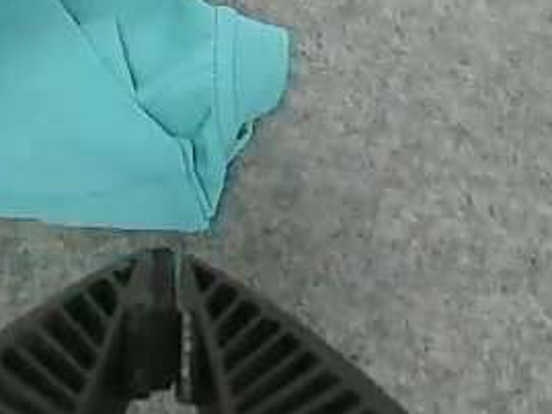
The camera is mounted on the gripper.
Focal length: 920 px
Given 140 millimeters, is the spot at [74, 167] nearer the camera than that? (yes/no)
no
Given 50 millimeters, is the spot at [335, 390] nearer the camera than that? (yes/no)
no
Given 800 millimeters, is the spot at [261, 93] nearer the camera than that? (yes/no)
yes
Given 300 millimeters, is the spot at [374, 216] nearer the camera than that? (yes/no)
no
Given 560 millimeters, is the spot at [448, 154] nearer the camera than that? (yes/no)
yes
